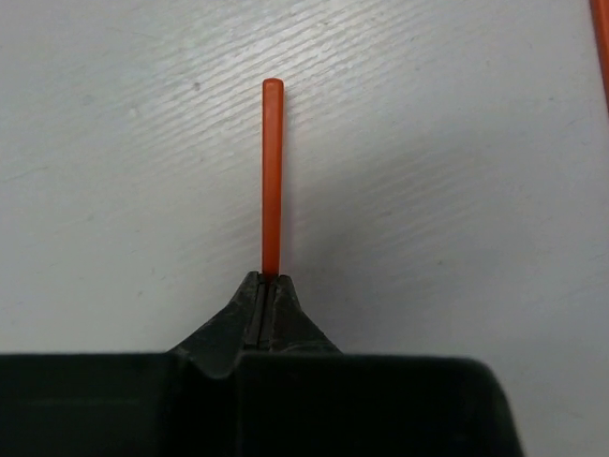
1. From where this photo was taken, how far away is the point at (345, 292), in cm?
16.1
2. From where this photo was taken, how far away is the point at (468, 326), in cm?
16.3
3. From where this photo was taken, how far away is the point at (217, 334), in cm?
8.9
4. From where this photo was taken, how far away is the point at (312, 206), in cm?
15.5
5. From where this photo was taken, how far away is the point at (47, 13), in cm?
14.2
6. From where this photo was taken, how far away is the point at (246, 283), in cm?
13.0
